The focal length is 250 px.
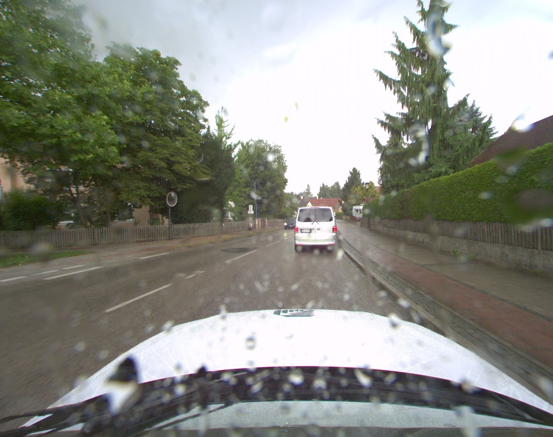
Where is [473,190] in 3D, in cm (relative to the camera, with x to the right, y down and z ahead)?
(554, -78, 666)

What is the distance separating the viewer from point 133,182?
13.8m

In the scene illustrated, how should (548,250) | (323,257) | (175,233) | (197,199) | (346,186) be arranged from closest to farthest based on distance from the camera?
1. (548,250)
2. (323,257)
3. (175,233)
4. (197,199)
5. (346,186)

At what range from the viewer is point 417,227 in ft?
35.0

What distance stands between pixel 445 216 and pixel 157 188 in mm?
14509

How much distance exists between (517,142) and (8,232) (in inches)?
964

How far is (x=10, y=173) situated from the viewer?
64.7 feet

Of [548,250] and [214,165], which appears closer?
[548,250]

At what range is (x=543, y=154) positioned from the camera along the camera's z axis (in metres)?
4.69

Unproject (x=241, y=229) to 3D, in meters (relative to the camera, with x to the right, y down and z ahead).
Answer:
(-3.59, 1.16, 26.42)

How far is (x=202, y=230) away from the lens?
18.8 meters

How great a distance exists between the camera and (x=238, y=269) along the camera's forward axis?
716 centimetres

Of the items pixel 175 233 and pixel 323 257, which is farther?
pixel 175 233

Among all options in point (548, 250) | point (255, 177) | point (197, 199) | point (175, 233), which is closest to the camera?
point (548, 250)

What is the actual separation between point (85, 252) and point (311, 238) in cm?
1014

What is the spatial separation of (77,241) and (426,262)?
17.1 meters

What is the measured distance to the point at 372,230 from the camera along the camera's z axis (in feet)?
66.6

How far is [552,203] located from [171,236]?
17169 millimetres

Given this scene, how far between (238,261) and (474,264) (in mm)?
6826

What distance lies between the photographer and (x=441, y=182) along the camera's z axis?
328 inches

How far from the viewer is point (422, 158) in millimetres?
13059

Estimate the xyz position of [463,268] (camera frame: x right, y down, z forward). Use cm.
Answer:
(442, 117, 563)

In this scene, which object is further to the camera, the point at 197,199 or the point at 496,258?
the point at 197,199
